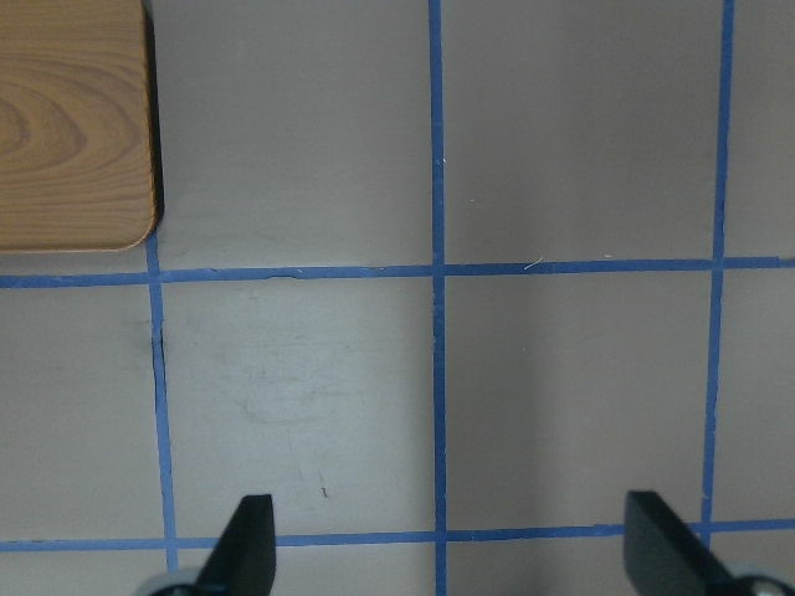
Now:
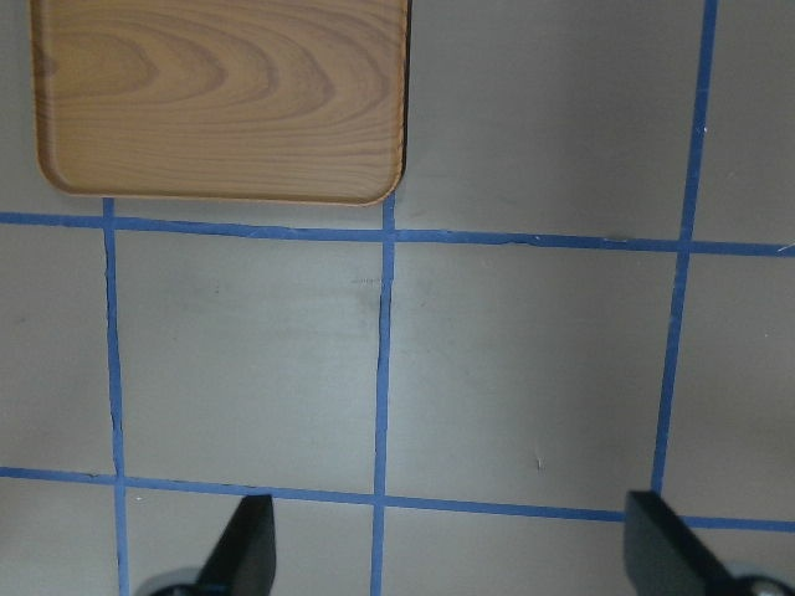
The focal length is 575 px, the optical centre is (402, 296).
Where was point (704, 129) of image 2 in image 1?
[444, 160]
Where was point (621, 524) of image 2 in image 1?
[416, 544]
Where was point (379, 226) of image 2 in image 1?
[144, 269]
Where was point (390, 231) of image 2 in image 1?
[155, 273]
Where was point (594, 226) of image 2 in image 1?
[352, 256]
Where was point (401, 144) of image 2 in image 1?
[153, 188]
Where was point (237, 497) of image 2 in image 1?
[27, 553]
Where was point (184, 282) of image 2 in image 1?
out of view
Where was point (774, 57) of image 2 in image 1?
[498, 92]
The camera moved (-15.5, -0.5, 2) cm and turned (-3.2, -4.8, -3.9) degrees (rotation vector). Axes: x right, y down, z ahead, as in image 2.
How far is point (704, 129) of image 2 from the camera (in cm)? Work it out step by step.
Match in image 1: (444, 160)
Lens distortion: small
Without the rotation = (444, 160) rotated by (3.2, 4.8, 3.9) degrees = (504, 129)
Shift in x = 504 - 704 = -200 px
Pixels from centre = 504 - 402 = 102 px
Depth = (focal length · move right - pixels from centre · move ahead) / shift = (575 · (-15.5) - 102 · 2) / (-200) = (-8912.5 - 204) / (-200) = -9116.5 / (-200) = 45.6 cm
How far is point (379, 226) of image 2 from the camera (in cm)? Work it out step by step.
Match in image 1: (144, 269)
Lens distortion: small
Without the rotation = (144, 269) rotated by (3.2, 4.8, 3.9) degrees = (202, 223)
Shift in x = 202 - 379 = -177 px
Pixels from centre = 202 - 402 = -200 px
Depth = (focal length · move right - pixels from centre · move ahead) / shift = (575 · (-15.5) - (-200) · 2) / (-177) = (-8912.5 - (-400)) / (-177) = -8512.5 / (-177) = 48.1 cm
